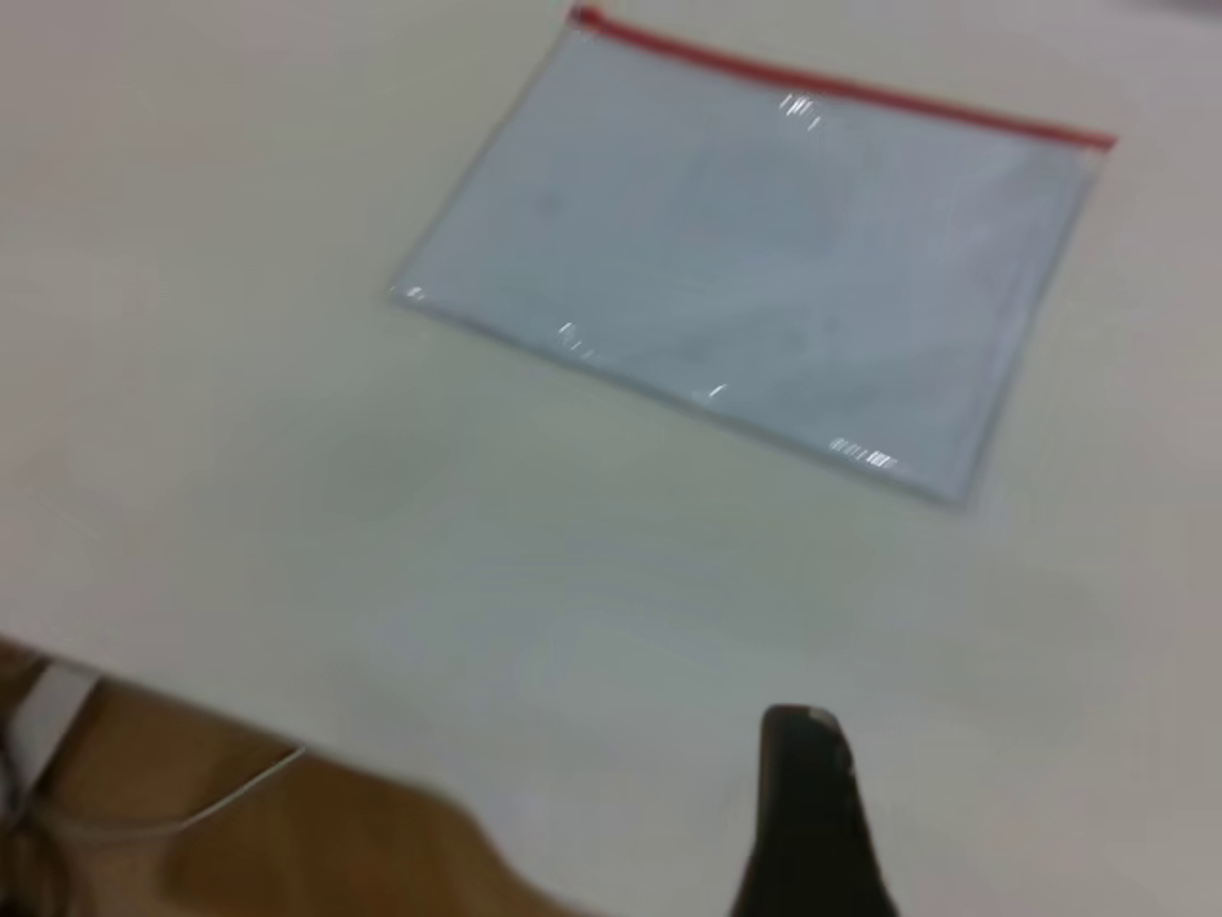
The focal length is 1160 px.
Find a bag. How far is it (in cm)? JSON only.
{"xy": [764, 270], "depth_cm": 61.3}
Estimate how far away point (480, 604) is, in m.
0.527
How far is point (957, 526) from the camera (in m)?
0.537
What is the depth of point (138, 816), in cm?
126.8
